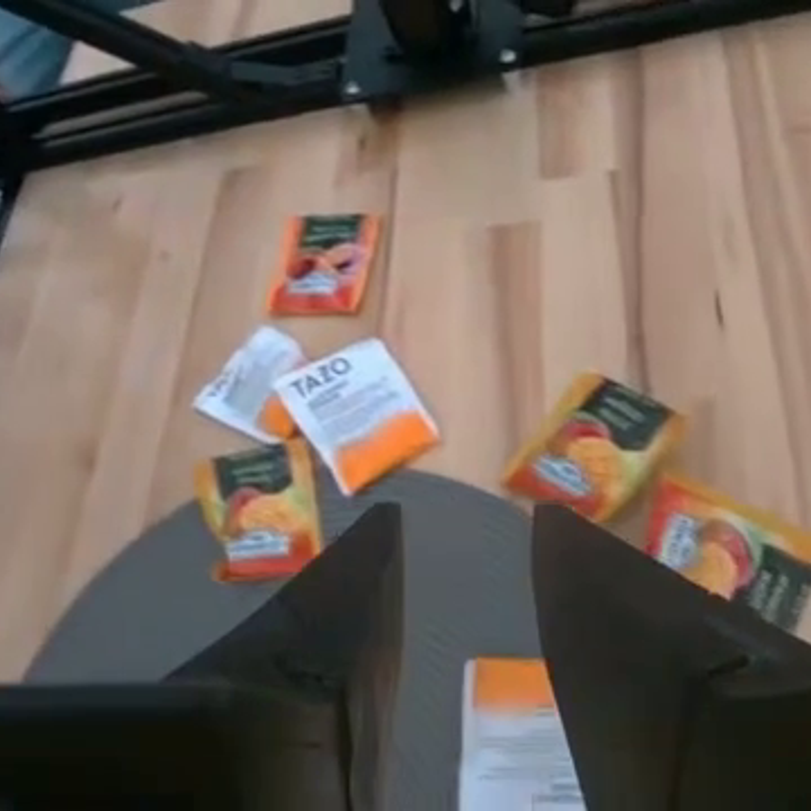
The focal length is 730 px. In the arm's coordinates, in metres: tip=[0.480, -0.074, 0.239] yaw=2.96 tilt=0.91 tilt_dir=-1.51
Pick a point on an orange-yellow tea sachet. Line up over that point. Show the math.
Orange-yellow tea sachet: at (257, 483)
Where the gripper would land: (592, 718)
Gap right in the picture: about -0.164 m
Gap up in the picture: about 0.123 m
Picture right, in the arm's axes = (cos(yaw), sin(yaw)) = (cos(2.96), sin(2.96)) = (-0.984, 0.181)
Picture up, in the arm's axes = (-sin(yaw), cos(yaw)) = (-0.181, -0.984)
Move = gap right * picture right + gap up * picture up = -0.164 * (-0.984, 0.181) + 0.123 * (-0.181, -0.984) = (0.139, -0.151) m
Goal = tip + move = (0.480, -0.074) + (0.139, -0.151) = (0.619, -0.225) m
Distance to move = sqrt(0.139^2 + (-0.151)^2) = 0.205 m
Lined up to begin with (within 0.02 m)? 0.205 >= 0.02, so no
